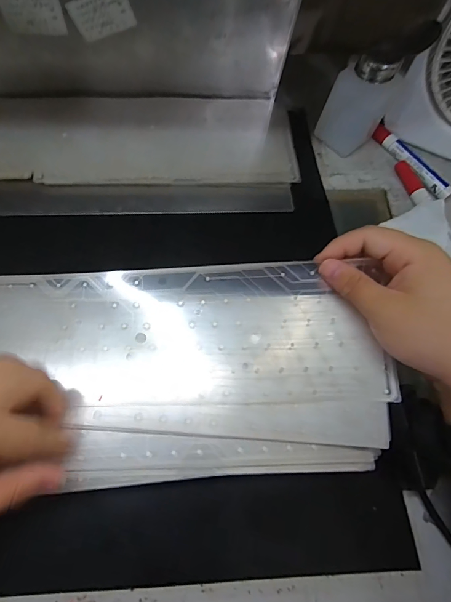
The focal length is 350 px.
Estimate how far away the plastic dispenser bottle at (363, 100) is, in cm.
37.7
